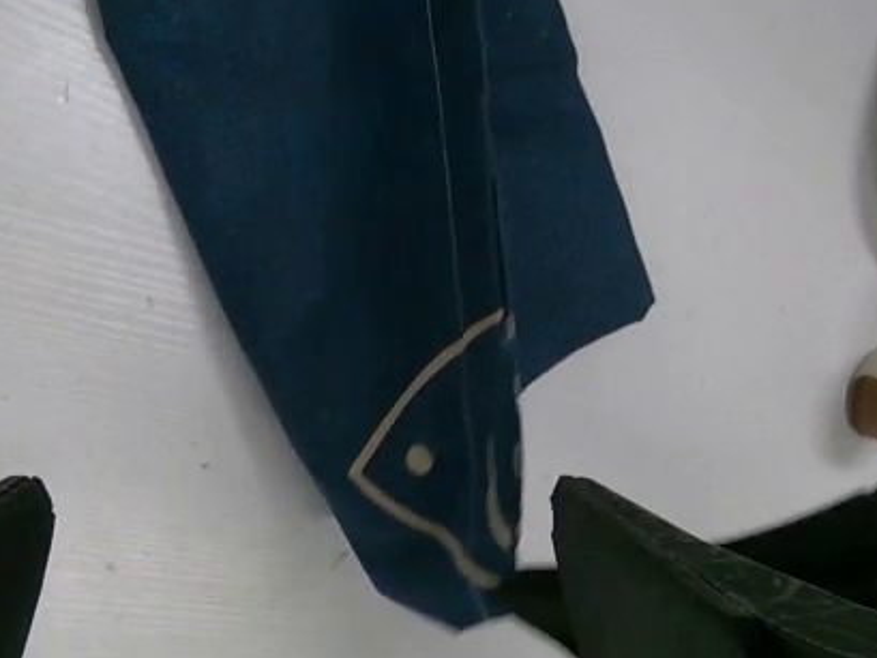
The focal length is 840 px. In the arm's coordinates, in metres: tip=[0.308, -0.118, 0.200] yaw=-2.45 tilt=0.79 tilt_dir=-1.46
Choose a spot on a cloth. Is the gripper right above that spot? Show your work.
Cloth: at (342, 48)
Going straight down, the gripper lands at: (69, 337)
Error right in the picture ~ 0.113 m
Error up in the picture ~ 0.106 m
Picture right, in the arm's axes = (cos(yaw), sin(yaw)) = (cos(-2.45), sin(-2.45)) = (-0.770, -0.638)
Picture up, in the arm's axes = (-sin(yaw), cos(yaw)) = (0.638, -0.770)
Move = error right * picture right + error up * picture up = 0.113 * (-0.770, -0.638) + 0.106 * (0.638, -0.770) = (-0.019, -0.154) m
Goal = tip + move = (0.308, -0.118) + (-0.019, -0.154) = (0.289, -0.272) m
Length of the move = sqrt((-0.019)**2 + (-0.154)**2) = 0.155 m
Lined up (within 0.02 m)? 0.155 >= 0.02, so no
